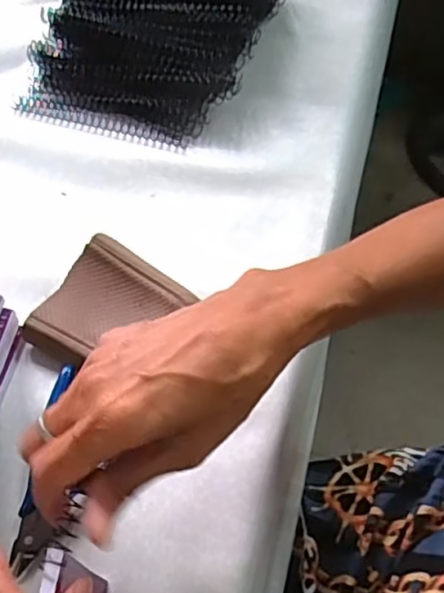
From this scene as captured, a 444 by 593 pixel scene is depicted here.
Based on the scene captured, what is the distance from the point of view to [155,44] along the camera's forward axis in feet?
1.648

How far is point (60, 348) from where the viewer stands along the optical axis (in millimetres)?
388

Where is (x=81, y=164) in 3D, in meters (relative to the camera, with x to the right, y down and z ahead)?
(-0.109, -0.101, 0.481)

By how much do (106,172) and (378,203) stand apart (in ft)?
3.891

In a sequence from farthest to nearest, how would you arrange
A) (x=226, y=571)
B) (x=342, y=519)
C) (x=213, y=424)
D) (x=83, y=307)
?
(x=342, y=519) > (x=83, y=307) > (x=226, y=571) > (x=213, y=424)

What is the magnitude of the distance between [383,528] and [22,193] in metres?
0.359

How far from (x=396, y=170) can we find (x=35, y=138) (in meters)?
1.279

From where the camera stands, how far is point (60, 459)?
251 mm

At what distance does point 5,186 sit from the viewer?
479 millimetres

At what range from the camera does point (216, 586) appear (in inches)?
12.90

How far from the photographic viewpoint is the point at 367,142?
51.2 cm

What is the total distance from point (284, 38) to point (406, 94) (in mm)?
1180

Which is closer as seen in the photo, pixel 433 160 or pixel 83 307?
pixel 83 307

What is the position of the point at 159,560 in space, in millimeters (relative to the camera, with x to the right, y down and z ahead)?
(-34, 142, 333)

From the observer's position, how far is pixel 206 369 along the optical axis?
256 mm

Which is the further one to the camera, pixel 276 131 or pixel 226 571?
pixel 276 131

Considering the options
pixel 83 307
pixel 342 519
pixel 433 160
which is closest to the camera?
pixel 83 307

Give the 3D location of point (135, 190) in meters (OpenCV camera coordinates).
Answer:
(-0.067, -0.079, 0.476)

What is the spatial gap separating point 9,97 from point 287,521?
407 millimetres

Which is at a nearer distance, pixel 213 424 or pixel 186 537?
pixel 213 424

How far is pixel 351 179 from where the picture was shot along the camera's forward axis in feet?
1.612

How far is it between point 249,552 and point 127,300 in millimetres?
168

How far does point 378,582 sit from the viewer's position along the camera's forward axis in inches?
17.13
